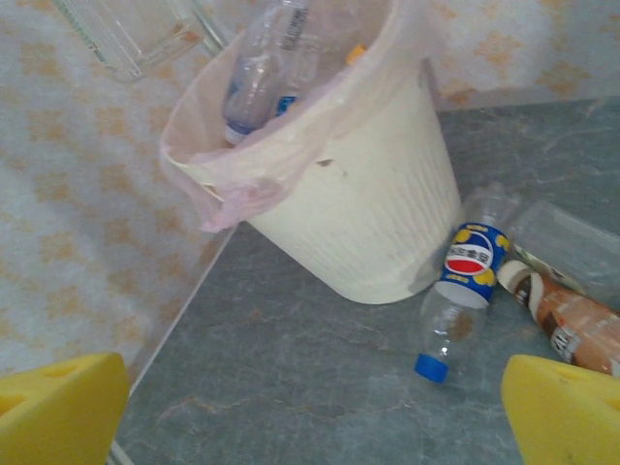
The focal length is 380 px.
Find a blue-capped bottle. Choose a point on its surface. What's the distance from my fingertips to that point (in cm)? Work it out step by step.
Where the fingertips would meet: at (315, 371), depth ≈ 9.3 cm
Blue-capped bottle: at (455, 304), depth ≈ 39.0 cm
Ahead = object depth - fingertip depth = 39.0 - 9.3 = 29.7 cm
Right of the fingertips ≈ 14.6 cm
Down from the fingertips ≈ 4.3 cm
Total distance = sqrt(ahead^2 + right^2 + down^2) = sqrt(29.7^2 + 14.6^2 + 4.3^2) = 33.4 cm
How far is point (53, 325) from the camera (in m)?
0.61
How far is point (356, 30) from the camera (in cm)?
42.8
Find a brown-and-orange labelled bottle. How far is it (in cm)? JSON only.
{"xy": [582, 326], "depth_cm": 31.3}
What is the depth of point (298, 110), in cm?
26.4
